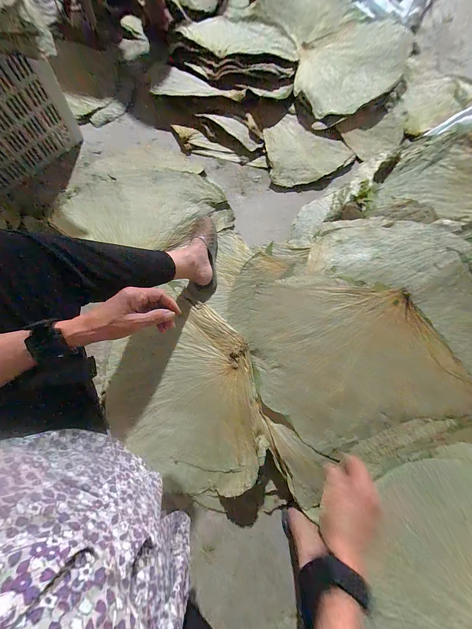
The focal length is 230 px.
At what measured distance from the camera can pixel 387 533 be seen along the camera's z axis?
0.41 metres

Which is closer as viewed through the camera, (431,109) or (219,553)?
(219,553)

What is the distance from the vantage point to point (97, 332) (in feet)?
0.98

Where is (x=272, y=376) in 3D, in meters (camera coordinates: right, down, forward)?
(0.081, 0.139, 0.526)

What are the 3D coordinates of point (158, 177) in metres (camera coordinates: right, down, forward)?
(-0.260, -0.462, 0.789)

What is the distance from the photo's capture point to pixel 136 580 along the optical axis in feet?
0.76

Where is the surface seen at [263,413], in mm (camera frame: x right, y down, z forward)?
(61, 220, 521)

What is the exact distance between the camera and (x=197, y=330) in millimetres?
624

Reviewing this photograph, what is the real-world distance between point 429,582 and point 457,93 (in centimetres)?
143.6

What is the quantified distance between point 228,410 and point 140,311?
347 millimetres

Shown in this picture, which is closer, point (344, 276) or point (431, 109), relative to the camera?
point (344, 276)

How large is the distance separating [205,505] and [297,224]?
0.79 metres

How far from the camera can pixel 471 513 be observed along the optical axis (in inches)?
15.68

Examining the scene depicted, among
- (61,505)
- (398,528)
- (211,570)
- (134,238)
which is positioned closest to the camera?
(61,505)

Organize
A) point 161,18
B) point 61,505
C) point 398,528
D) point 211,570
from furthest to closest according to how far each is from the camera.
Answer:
point 161,18 > point 211,570 > point 398,528 > point 61,505

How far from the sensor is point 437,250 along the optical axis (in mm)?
442

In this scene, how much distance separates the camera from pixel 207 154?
0.85m

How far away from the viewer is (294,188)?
2.616 feet

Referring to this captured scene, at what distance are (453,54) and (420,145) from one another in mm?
956

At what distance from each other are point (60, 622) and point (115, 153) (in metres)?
1.06

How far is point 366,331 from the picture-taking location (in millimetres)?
472

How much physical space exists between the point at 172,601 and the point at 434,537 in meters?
0.44

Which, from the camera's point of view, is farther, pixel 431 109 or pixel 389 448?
pixel 431 109
